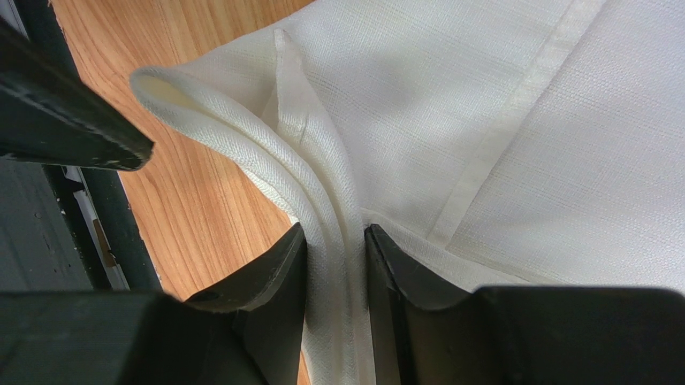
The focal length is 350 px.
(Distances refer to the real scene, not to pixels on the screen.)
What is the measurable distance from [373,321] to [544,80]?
4.35 inches

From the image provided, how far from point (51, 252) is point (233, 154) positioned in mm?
144

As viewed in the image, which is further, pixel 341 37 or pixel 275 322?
pixel 341 37

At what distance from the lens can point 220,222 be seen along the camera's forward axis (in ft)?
0.552

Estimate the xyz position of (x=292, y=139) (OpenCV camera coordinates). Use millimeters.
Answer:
(-17, -20, 131)

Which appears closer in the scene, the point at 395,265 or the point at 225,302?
the point at 225,302

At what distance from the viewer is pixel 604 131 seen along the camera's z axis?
13.2cm

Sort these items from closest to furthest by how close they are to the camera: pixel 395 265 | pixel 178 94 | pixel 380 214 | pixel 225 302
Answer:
pixel 225 302, pixel 395 265, pixel 178 94, pixel 380 214

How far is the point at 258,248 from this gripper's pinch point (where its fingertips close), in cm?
4.3

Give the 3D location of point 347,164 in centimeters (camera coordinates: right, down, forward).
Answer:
(0.3, -1.0, 13.3)

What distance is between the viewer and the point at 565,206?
0.140 metres

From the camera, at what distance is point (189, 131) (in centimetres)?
12.5

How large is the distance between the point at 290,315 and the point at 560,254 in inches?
4.73

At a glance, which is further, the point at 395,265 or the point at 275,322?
the point at 395,265

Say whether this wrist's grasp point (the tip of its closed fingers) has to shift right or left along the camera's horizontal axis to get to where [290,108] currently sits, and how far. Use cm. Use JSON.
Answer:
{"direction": "left", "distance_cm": 1.8}

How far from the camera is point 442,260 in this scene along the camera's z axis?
0.149m

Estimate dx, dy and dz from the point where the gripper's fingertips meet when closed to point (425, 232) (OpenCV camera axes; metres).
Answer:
(0.039, 0.001, 0.001)

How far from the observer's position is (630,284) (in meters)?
0.143

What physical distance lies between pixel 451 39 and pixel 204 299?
125 millimetres

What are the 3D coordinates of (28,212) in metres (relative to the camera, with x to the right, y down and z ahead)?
(-0.168, 0.011, 0.185)

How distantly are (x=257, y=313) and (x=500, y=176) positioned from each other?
0.120 m

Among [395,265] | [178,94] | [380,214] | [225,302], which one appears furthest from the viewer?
[380,214]

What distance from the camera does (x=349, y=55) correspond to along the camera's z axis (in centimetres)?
13.9

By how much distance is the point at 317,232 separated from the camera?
126 mm

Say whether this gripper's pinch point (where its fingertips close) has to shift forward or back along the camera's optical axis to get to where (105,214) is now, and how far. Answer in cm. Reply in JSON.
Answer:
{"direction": "forward", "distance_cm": 5.1}

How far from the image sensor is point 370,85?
14.2cm
